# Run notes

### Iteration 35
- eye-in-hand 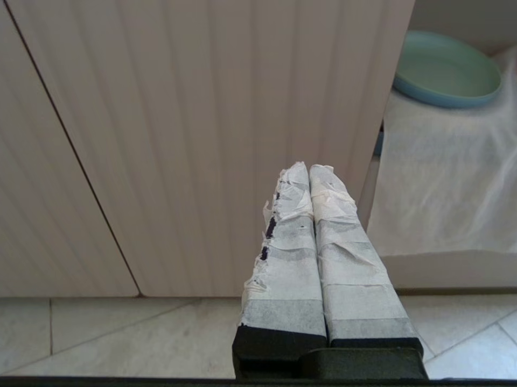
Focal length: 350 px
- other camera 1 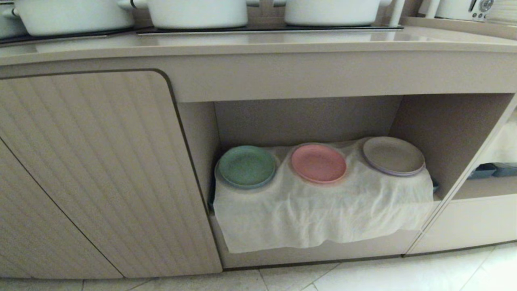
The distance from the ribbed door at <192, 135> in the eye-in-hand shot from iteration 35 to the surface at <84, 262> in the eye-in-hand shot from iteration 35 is 15.2 inches.
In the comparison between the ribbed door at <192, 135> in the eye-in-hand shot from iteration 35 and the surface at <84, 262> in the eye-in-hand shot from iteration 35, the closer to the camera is the ribbed door at <192, 135> in the eye-in-hand shot from iteration 35.

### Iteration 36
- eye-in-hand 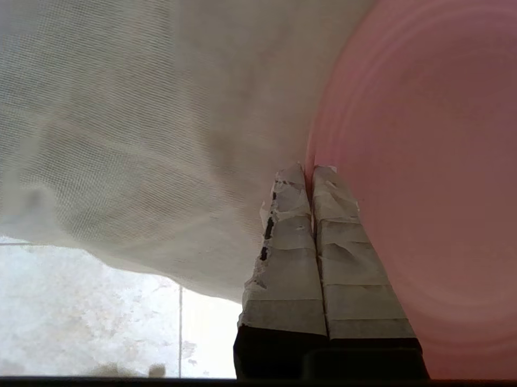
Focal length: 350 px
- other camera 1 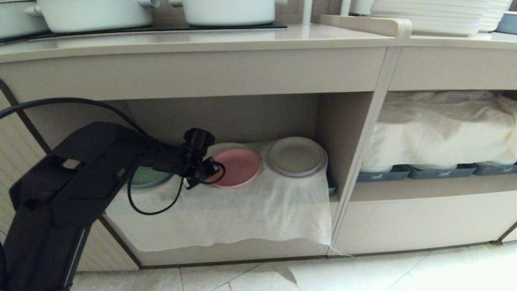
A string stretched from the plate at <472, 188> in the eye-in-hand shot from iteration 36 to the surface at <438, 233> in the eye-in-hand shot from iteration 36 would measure 1.1 inches.
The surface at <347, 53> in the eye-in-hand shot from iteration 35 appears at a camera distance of 15.2 inches.

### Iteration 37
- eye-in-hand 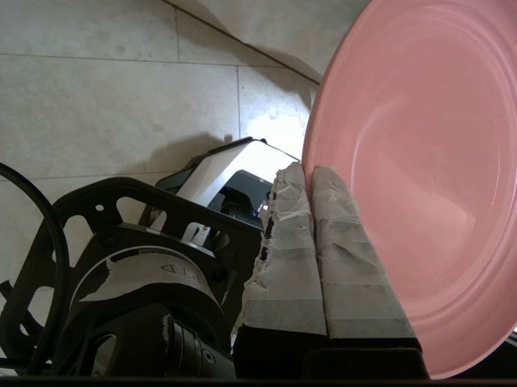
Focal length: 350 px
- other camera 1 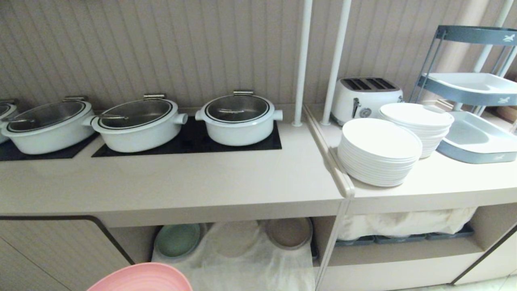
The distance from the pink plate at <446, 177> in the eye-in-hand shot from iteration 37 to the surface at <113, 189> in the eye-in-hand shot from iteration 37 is 8.2 inches.
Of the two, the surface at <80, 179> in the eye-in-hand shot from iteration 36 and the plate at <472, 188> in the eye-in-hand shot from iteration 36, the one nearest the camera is the surface at <80, 179> in the eye-in-hand shot from iteration 36.
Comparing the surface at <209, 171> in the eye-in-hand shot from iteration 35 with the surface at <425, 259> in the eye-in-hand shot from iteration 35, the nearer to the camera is the surface at <209, 171> in the eye-in-hand shot from iteration 35.
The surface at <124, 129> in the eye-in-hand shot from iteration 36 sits 5.1 inches from the camera.
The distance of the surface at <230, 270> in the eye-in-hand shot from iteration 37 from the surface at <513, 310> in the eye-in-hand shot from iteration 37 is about 7.5 inches.
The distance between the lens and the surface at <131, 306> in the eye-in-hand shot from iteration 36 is 23.1 inches.
